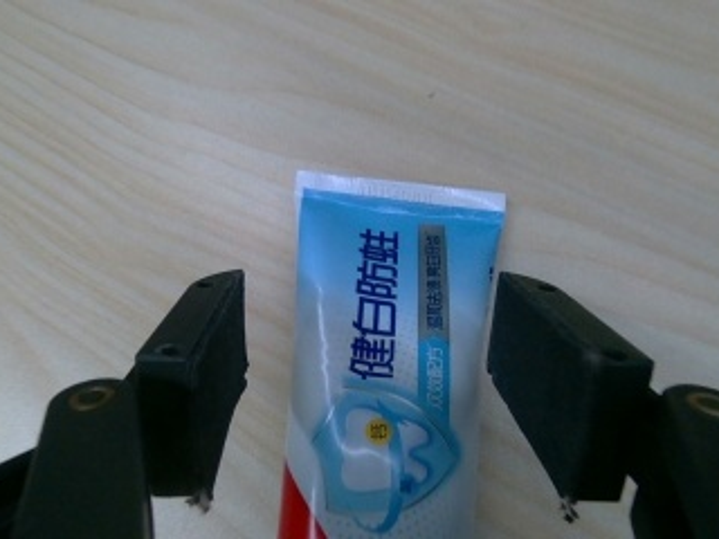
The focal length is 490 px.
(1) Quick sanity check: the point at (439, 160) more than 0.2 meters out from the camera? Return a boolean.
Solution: False
